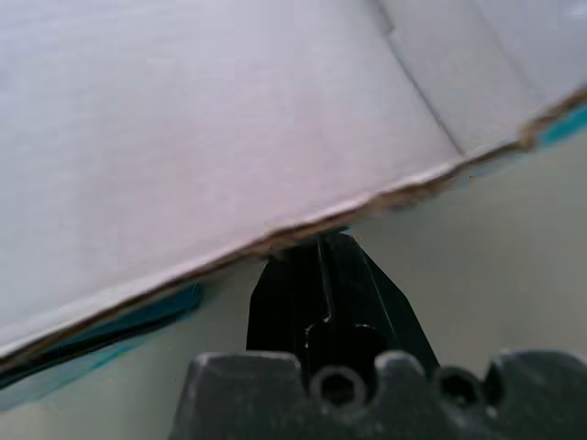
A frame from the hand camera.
Pixel (323, 269) and pixel (566, 399): which is further from the camera? Answer in JSON.
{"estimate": "pixel (323, 269)"}
Pixel (261, 284) and pixel (526, 401): which is further from the camera? Answer in JSON.
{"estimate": "pixel (261, 284)"}
Pixel (366, 265) and pixel (428, 102): which is further from the camera? Answer in JSON.
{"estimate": "pixel (428, 102)"}
